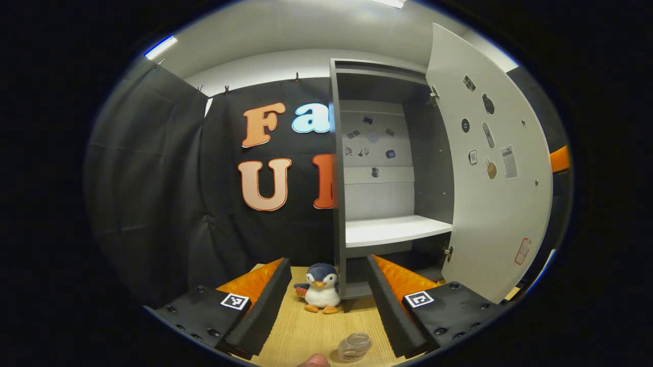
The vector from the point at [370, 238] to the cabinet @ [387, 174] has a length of 369 mm.
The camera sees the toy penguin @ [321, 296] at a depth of 421 mm.
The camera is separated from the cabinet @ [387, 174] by 650 mm.
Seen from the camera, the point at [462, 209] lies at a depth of 330 mm.
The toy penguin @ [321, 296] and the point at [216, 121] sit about 1227 mm from each other.
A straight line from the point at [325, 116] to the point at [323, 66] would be 595 mm long.
